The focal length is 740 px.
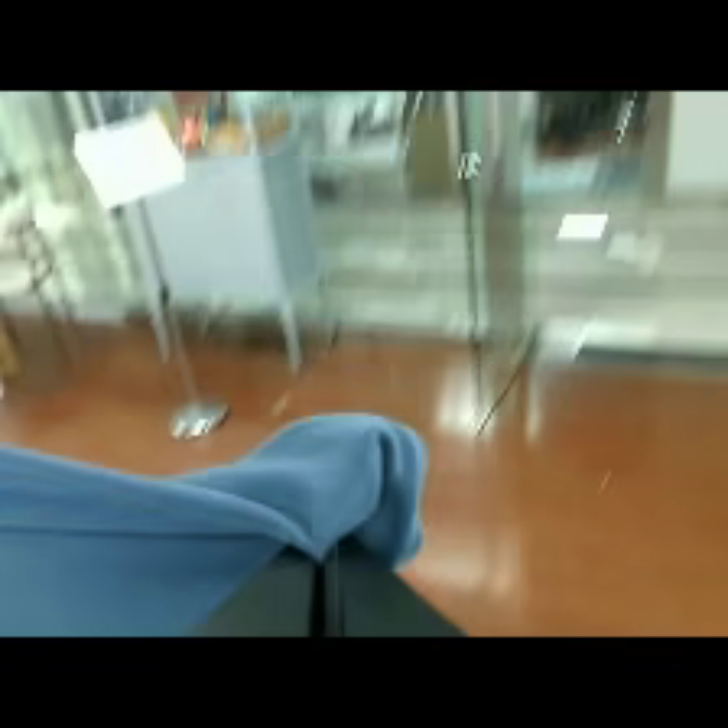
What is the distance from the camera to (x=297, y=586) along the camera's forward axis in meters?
0.155
